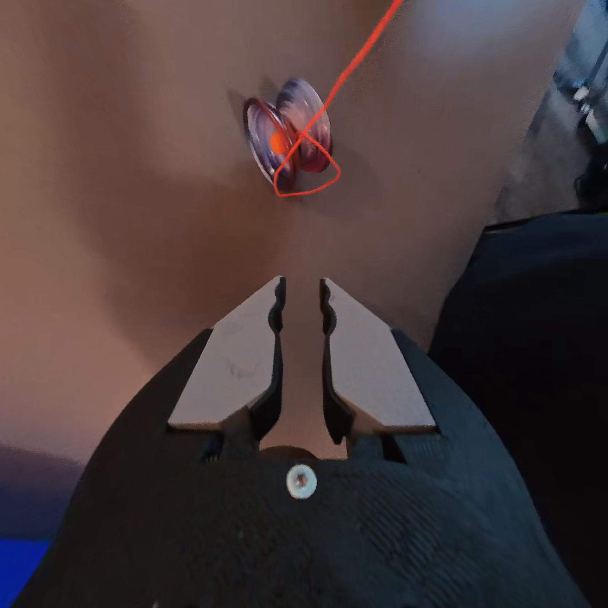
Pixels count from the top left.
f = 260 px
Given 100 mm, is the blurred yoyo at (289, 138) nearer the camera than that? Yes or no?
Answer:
No.
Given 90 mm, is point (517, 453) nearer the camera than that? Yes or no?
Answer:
No.
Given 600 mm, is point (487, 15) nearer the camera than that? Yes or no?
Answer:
Yes.
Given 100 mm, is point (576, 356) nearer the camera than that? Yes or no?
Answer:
No.
